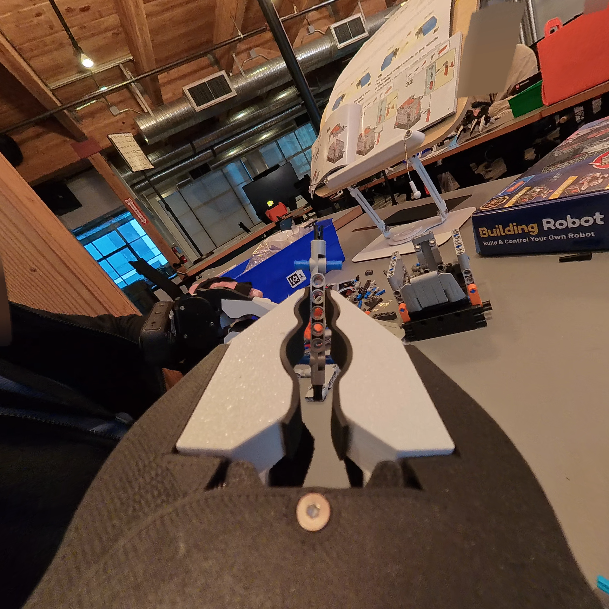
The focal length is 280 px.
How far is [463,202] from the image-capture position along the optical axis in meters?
0.614

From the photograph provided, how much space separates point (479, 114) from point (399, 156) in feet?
6.631

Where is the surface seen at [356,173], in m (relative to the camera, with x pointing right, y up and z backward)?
(0.100, 0.243, -0.532)

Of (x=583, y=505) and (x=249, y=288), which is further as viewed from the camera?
(x=249, y=288)

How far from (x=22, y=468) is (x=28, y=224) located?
0.728 metres

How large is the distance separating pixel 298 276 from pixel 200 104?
4887mm

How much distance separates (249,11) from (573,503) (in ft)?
20.285

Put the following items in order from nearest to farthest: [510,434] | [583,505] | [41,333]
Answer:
1. [583,505]
2. [510,434]
3. [41,333]

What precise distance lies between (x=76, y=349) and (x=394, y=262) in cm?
41.0

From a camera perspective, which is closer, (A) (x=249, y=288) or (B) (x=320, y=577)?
(B) (x=320, y=577)

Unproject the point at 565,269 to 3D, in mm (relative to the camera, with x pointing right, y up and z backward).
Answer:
(258, 35, -267)

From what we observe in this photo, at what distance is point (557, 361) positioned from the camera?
191mm

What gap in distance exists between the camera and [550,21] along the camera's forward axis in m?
1.290

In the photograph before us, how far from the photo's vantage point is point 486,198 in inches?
21.98

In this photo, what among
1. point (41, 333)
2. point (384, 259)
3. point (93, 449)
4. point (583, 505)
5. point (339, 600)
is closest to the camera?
point (339, 600)

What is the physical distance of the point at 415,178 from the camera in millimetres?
2450

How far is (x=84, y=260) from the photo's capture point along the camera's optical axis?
821 mm

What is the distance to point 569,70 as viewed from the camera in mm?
1217

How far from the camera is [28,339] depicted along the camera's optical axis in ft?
1.102

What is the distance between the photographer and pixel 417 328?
282mm

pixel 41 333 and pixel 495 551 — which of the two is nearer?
pixel 495 551

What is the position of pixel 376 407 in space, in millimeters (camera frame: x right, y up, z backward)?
(19, -27, -71)

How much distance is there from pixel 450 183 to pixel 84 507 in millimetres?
3339
